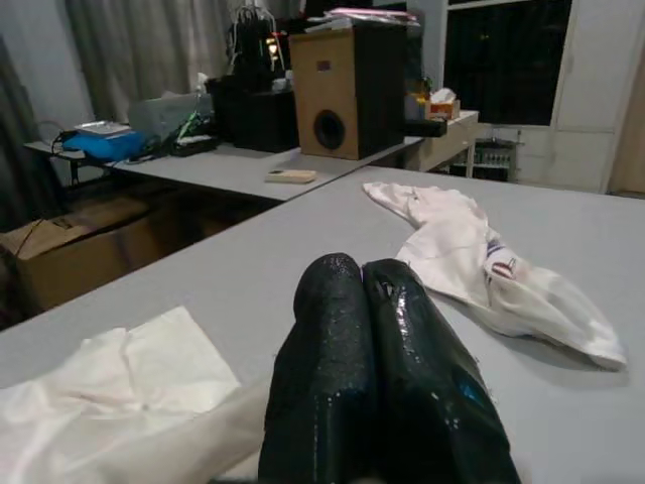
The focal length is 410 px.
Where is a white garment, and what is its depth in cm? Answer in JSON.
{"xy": [460, 257], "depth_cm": 55.3}
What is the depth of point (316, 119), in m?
1.121
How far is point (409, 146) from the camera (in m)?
1.255
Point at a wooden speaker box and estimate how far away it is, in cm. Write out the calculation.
Pixel: (348, 71)
Edges: (348, 29), (348, 158)
Span in pixels = 158 − 29 = 129 px
Physical span ≈ 31.1 cm
Depth = focal length × physical span ÷ span in pixels = 410 × 31.1 ÷ 129 = 98.8 cm
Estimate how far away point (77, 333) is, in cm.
47.4
